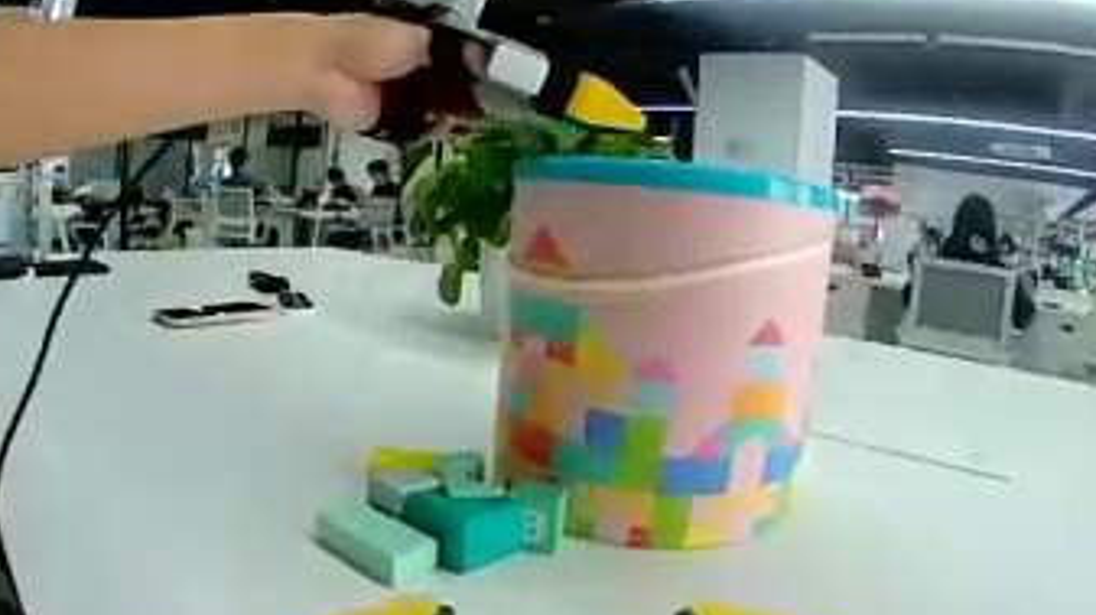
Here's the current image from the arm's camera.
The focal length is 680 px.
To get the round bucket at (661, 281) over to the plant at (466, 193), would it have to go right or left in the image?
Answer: left
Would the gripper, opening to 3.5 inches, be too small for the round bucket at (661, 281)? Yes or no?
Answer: yes
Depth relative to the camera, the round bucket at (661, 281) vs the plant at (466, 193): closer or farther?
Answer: closer
